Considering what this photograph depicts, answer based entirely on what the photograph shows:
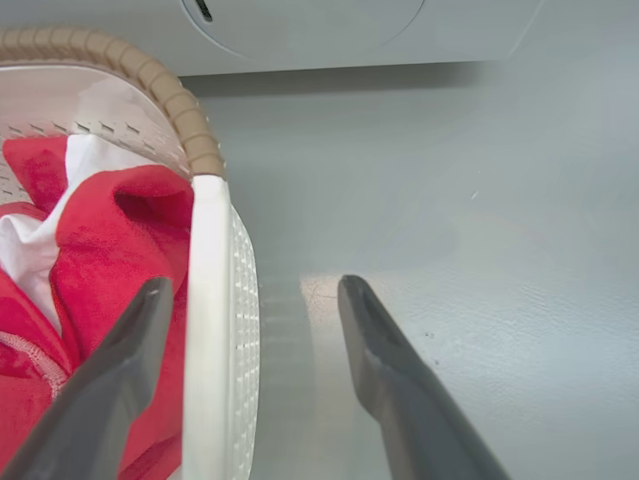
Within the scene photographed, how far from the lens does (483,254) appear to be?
26.5cm

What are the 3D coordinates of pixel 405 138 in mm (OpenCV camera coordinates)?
(54, -64, 288)

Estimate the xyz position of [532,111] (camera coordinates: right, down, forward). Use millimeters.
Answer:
(127, -77, 281)

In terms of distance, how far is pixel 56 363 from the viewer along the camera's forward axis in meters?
0.18

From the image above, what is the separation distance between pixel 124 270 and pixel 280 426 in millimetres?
136

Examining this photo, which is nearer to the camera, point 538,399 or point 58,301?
point 58,301

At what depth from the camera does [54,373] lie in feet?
0.57

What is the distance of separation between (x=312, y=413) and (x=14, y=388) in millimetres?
158

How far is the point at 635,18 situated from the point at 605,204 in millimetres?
119

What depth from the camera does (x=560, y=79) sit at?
284 mm

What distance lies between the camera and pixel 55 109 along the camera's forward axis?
184 millimetres

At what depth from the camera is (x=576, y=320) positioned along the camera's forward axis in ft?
0.82

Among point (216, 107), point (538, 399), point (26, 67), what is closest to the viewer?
point (26, 67)

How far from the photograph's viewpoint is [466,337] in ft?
0.83

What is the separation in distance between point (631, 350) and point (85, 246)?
0.931ft

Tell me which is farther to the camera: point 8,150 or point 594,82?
point 594,82

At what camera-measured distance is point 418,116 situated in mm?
290

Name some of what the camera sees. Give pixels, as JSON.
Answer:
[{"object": "white panel", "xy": [493, 3]}]
